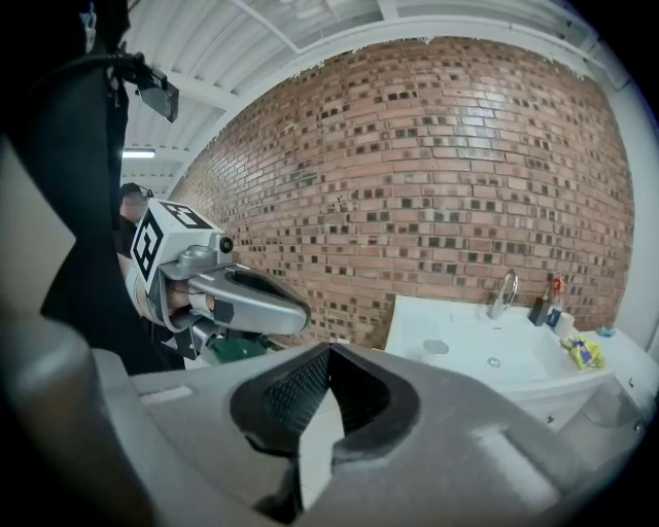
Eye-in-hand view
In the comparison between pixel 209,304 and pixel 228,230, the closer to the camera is pixel 209,304.
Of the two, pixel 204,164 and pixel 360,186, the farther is pixel 204,164.
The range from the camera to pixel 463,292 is 63.0 cm.
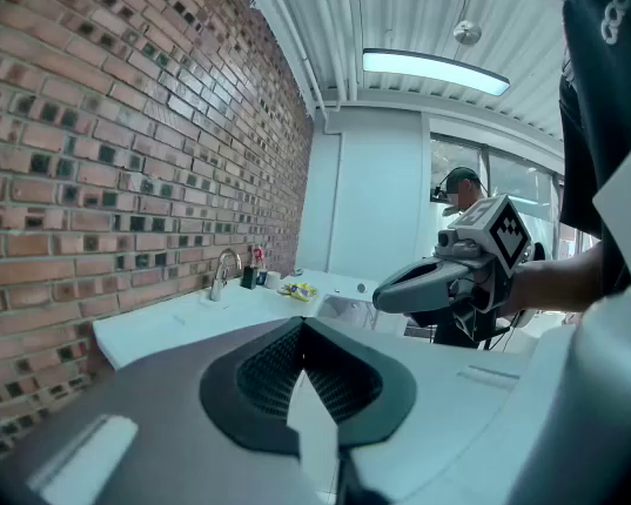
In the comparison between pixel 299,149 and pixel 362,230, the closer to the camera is pixel 299,149.
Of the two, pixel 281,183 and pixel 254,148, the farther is pixel 281,183.
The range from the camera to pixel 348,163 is 190.7 cm.
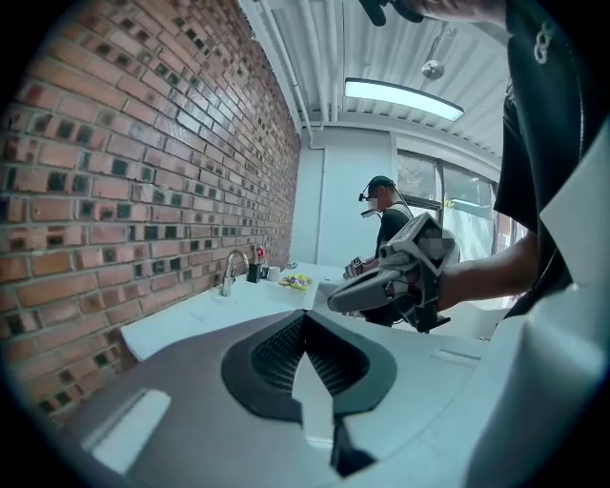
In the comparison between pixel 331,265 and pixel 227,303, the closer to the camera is pixel 227,303.
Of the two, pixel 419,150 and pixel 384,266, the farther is pixel 419,150.
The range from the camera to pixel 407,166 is 189.2 cm.
